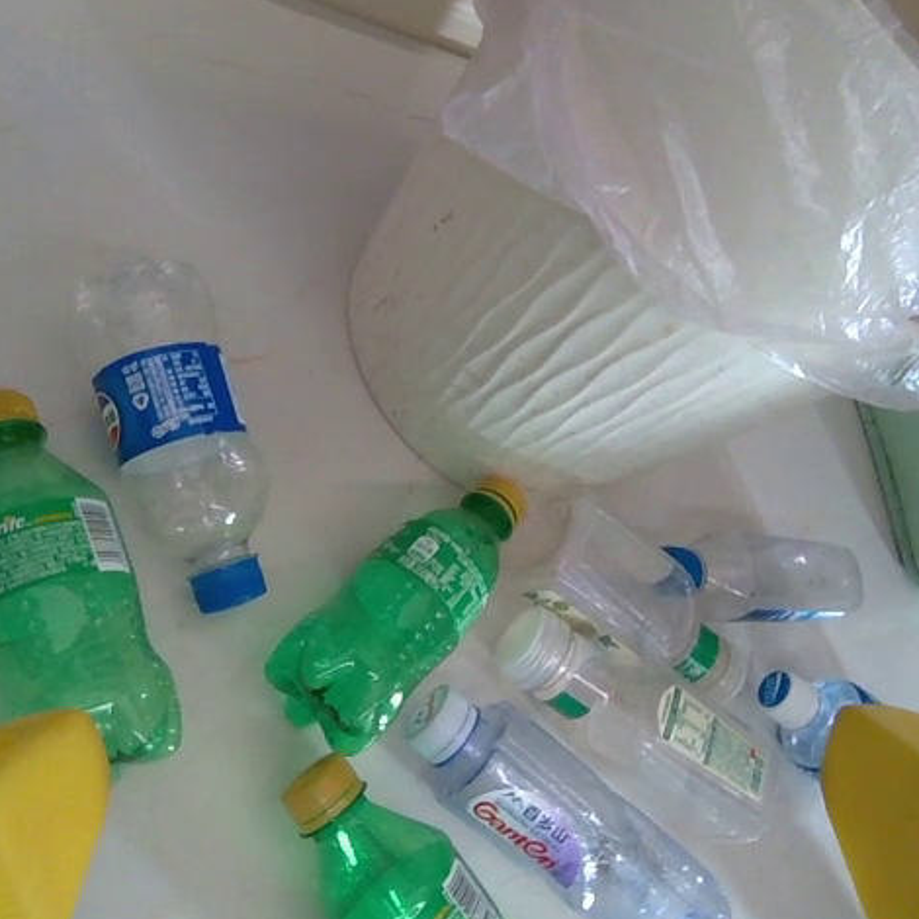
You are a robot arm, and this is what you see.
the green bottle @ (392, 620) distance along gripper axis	19.9 centimetres
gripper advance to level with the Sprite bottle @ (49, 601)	14.9 centimetres
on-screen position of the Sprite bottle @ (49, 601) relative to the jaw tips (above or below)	above
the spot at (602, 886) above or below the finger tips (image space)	below
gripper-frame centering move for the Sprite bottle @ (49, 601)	left: 14.3 centimetres and down: 8.7 centimetres
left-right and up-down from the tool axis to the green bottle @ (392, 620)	left: 2.8 centimetres and down: 13.3 centimetres
